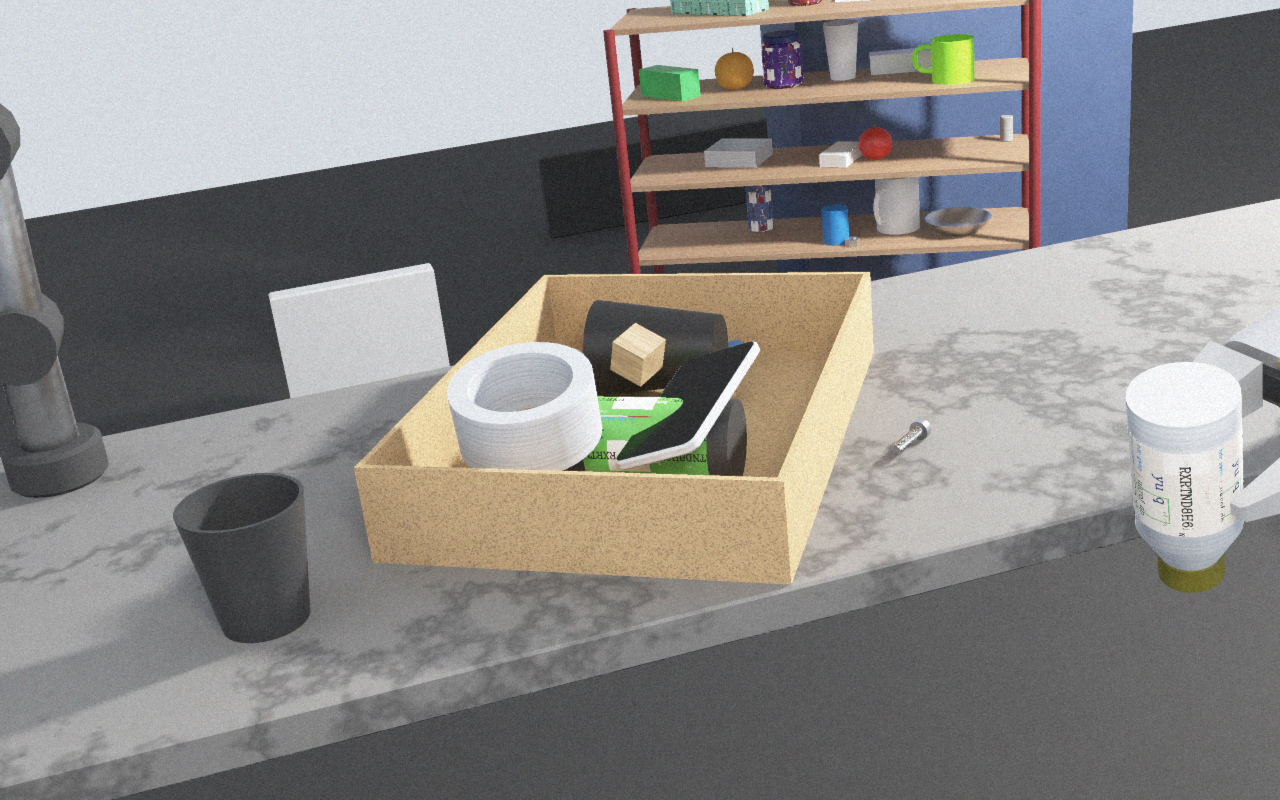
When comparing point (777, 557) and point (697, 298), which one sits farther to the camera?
point (697, 298)

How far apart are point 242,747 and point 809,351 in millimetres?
635

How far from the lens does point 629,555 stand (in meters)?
0.985

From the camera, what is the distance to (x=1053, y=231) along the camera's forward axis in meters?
3.329

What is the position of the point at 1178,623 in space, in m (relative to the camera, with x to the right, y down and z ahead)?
(0.785, 0.326, 2.159)

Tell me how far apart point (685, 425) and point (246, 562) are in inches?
12.27

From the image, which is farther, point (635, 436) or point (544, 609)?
point (635, 436)

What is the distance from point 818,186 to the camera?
312.5cm

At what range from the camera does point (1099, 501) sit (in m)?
1.019

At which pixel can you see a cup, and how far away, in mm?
(250, 558), 929 mm

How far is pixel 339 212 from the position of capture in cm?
480.5

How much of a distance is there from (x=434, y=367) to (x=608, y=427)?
2.009 meters

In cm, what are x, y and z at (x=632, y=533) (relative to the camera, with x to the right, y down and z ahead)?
(-0.5, 8.8, 97.8)

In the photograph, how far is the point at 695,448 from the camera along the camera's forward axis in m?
1.014

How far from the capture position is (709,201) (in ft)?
14.356

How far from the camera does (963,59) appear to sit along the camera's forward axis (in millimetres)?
2743

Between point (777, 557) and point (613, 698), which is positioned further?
point (613, 698)

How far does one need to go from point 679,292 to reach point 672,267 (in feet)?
8.549
